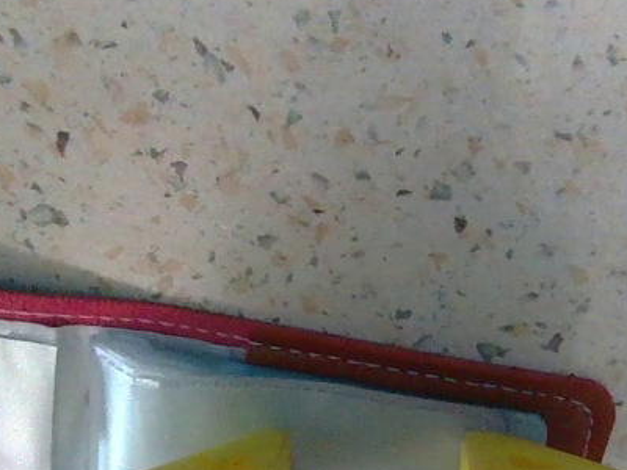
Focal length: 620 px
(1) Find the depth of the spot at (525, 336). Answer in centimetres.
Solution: 9.2 centimetres
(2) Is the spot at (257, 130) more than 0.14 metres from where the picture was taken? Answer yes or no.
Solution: no
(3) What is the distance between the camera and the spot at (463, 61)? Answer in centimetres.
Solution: 8.2 centimetres
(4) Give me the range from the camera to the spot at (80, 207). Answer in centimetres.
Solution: 9.6 centimetres
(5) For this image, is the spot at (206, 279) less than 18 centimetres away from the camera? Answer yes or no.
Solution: yes
